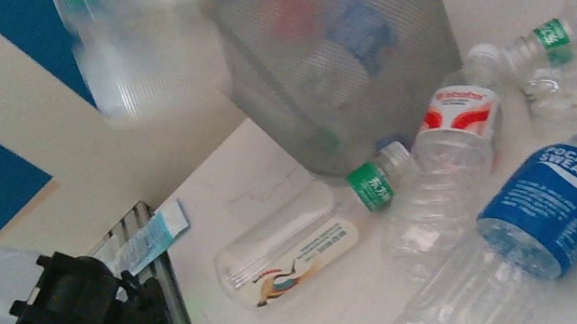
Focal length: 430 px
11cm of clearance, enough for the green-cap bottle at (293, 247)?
Yes
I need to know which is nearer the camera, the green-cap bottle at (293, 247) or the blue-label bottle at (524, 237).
The blue-label bottle
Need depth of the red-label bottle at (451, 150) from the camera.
About 33.3cm
